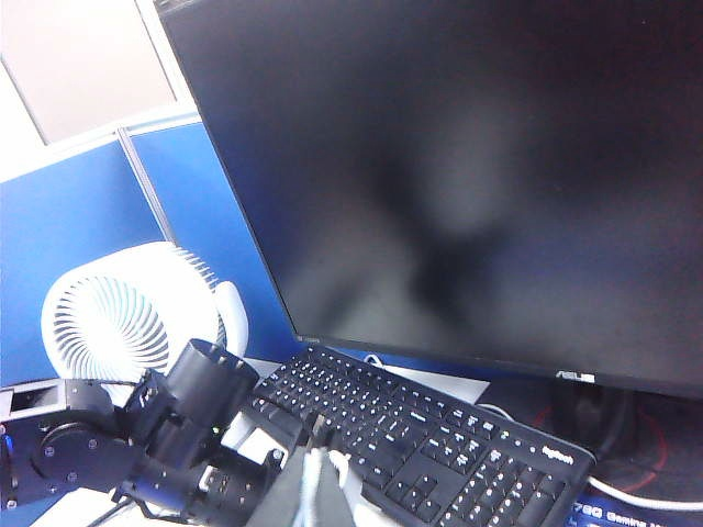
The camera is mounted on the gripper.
Tell which is farther away: point (110,58) or point (328,283). point (110,58)
Point (368,145) closer than point (303,238)? yes
quick q: point (349,242) farther from cam than point (112,146)? no
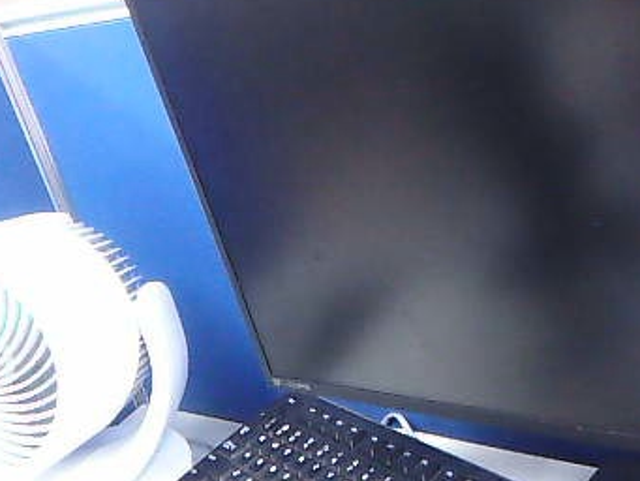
Tell which is farther away: point (10,49) or point (547,237). point (10,49)
Point (413,6) closer than point (205,318)? yes
quick q: point (594,273) farther from cam than point (173,201)? no
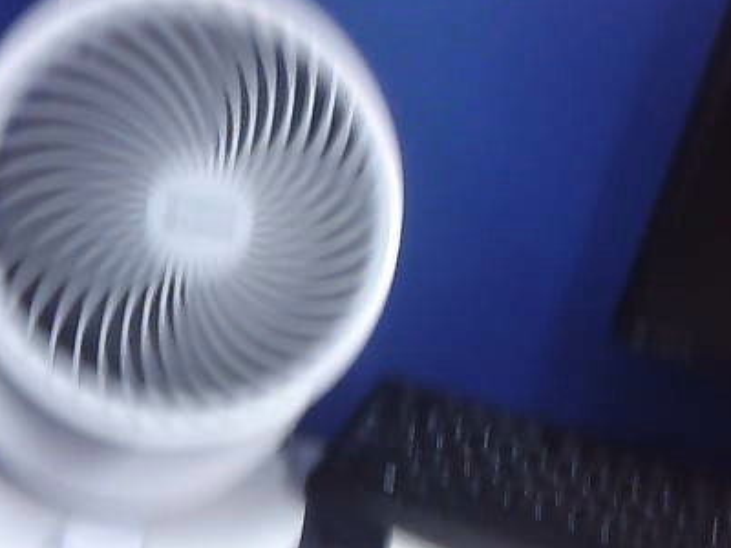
Tell which is farther away: point (225,88) or point (487,185). point (487,185)
Point (238,105) closer than point (689,41)? yes
quick q: point (507,444) farther from cam than point (108,274)? yes
